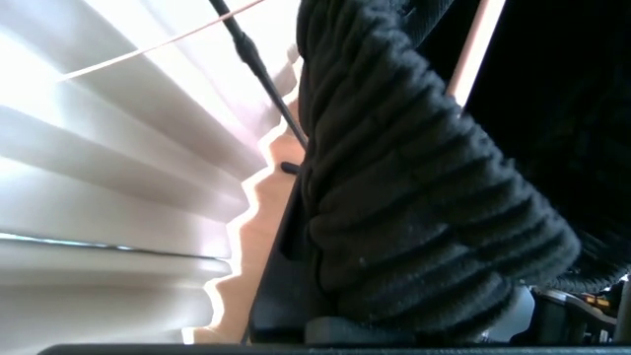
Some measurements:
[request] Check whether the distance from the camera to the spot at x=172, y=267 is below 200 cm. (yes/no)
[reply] Yes
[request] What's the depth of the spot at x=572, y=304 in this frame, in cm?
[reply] ~82.9 cm
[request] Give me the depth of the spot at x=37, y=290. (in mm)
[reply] ~677 mm
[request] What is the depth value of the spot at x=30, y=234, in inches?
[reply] ~23.6 in
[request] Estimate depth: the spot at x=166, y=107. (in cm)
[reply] ~87.8 cm
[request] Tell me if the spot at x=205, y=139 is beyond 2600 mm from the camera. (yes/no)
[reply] No
